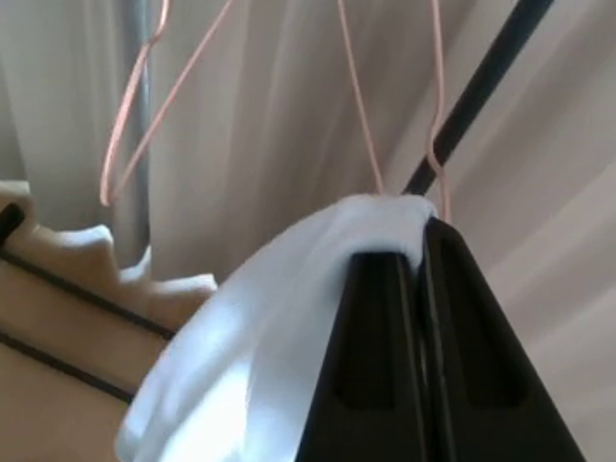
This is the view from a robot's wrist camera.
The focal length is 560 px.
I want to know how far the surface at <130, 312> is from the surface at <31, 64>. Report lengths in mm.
591 mm

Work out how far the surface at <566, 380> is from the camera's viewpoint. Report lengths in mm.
1053 mm

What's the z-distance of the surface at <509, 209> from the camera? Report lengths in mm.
803 mm

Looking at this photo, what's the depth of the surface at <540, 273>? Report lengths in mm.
896 mm

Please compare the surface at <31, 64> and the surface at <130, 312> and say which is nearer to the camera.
the surface at <31, 64>

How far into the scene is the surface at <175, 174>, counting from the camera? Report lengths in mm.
1037 mm

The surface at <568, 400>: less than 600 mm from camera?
no

